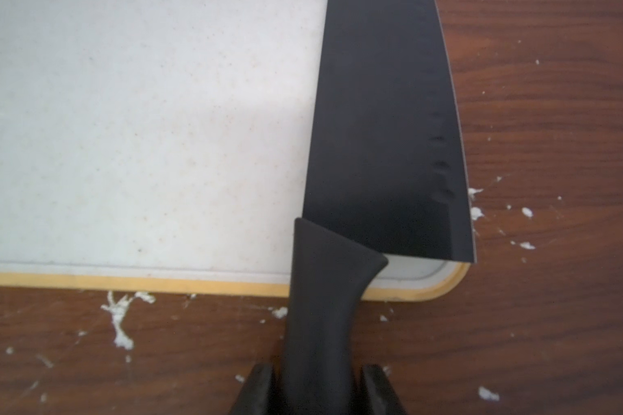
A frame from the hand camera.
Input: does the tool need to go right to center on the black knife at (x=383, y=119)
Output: Yes
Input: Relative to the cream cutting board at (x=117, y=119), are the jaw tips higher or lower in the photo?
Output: Lower
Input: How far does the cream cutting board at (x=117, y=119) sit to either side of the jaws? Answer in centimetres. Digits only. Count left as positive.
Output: 9.2
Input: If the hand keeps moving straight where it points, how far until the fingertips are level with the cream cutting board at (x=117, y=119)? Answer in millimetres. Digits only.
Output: 74
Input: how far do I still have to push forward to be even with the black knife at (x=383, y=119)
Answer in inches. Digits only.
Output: 2.7
